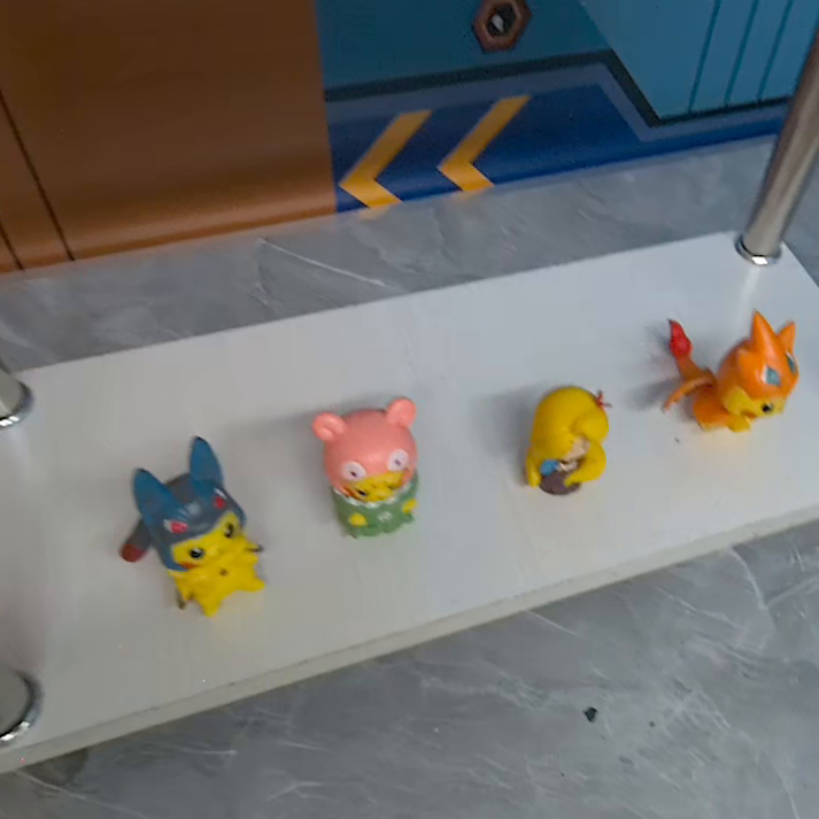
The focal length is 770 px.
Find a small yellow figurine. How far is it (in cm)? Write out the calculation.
Position in the image: (565, 457)
Opposite edges: (560, 494), (578, 387)
Apparent size = sqrt((578 - 560)^2 + (494 - 387)^2) = 109 px
Actual size: about 5.5 cm
Depth = focal length * actual size / apparent size = 770 * 5.5 / 109 = 38.9 cm
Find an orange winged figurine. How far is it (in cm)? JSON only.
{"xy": [749, 385], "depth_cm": 37.9}
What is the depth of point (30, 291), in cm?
53.9
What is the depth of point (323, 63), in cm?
54.5
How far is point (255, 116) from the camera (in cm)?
55.5
